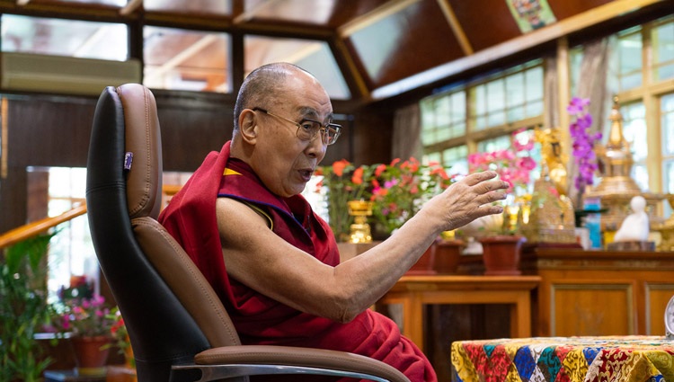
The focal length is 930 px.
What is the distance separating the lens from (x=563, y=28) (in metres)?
6.87

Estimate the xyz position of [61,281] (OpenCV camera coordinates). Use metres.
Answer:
(-2.50, 0.82, 8.41)

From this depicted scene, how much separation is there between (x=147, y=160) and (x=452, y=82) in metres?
7.13

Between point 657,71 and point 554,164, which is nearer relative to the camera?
point 554,164

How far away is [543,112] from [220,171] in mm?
6012

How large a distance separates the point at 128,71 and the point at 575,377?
738cm

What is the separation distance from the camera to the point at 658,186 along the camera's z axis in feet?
21.1

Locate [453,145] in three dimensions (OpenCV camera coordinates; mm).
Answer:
(1074, -423, 8555)

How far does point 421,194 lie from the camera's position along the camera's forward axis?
386 centimetres

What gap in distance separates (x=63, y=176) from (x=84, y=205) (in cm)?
419

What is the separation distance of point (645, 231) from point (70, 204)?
19.8 feet

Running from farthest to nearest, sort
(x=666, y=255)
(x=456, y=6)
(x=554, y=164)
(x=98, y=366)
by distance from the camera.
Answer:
1. (x=456, y=6)
2. (x=98, y=366)
3. (x=554, y=164)
4. (x=666, y=255)

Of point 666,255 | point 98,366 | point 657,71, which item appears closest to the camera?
point 666,255

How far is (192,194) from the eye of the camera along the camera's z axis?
1.57 metres

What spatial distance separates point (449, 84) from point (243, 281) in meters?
7.14

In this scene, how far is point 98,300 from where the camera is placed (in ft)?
17.5

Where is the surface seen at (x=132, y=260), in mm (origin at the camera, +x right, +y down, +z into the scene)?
(-321, 109, 1457)

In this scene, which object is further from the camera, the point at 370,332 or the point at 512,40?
the point at 512,40

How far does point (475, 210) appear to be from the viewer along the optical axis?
1594 mm

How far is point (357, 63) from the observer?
9.48 m

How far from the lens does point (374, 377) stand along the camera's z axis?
4.81 ft

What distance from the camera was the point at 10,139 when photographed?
8367 millimetres

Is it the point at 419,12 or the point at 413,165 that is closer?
the point at 413,165
